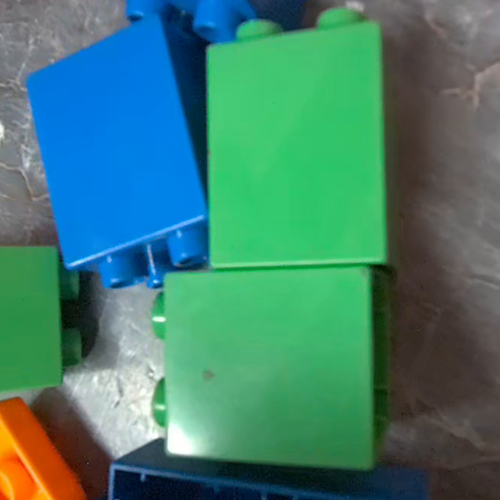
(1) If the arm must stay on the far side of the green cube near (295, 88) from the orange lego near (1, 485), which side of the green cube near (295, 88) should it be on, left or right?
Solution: Right.
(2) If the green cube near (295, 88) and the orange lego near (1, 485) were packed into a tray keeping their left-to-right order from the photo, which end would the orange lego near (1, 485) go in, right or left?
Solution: Left.
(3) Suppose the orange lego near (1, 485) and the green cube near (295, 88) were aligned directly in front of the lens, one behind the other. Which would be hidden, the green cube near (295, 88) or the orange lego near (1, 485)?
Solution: The orange lego.
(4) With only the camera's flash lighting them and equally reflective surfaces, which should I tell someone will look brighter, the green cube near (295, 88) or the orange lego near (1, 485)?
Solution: The green cube.
